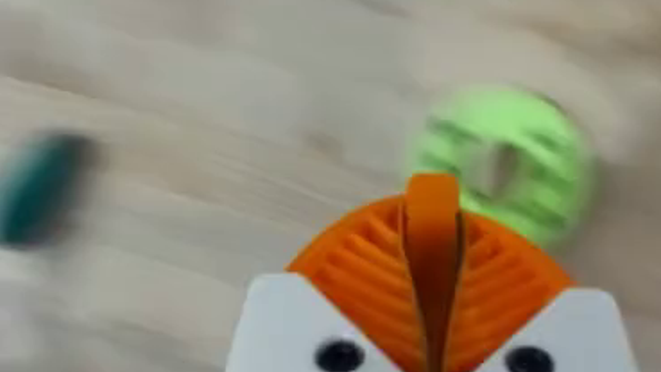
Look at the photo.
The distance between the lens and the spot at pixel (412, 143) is 362 mm.
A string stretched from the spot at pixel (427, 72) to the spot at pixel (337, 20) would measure 60 mm.
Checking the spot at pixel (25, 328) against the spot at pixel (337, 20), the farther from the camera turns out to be the spot at pixel (25, 328).
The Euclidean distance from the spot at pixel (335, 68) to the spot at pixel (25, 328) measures 289 mm.
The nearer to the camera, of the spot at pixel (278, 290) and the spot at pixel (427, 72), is the spot at pixel (278, 290).
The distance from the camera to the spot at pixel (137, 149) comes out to 432 mm.
